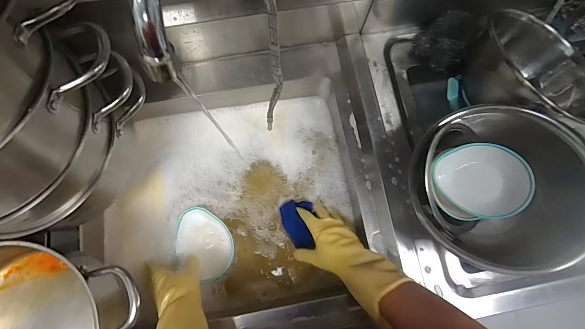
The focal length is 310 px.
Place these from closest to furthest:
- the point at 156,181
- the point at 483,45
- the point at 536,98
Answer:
the point at 536,98, the point at 483,45, the point at 156,181

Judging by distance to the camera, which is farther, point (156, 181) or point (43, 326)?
point (156, 181)

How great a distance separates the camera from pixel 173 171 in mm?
671

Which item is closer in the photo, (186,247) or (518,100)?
(518,100)

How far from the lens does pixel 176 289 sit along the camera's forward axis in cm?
51.6

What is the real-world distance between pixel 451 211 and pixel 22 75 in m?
0.602

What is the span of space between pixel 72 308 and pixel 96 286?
0.148 ft

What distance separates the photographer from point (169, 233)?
0.645 metres

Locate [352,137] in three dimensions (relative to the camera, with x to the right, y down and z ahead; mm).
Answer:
(117, -53, 597)

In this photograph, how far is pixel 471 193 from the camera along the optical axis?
523 millimetres

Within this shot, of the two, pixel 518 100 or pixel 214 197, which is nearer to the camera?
pixel 518 100

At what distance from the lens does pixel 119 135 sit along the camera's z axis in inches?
19.88

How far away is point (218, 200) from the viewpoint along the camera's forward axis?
2.172 feet

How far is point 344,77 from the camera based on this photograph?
61.8 centimetres

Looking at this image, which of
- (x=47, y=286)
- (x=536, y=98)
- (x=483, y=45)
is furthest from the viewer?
(x=483, y=45)

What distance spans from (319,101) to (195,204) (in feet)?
1.179

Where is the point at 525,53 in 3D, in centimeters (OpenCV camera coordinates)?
(46.3, -22.0, 61.0)

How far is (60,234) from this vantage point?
1.788ft

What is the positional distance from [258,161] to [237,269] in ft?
0.762

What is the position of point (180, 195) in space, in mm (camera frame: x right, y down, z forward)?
(-241, 66, 663)

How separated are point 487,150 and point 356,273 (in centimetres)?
30.0

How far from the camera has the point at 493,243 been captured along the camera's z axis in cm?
60.9

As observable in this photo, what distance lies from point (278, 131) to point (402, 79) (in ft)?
0.918
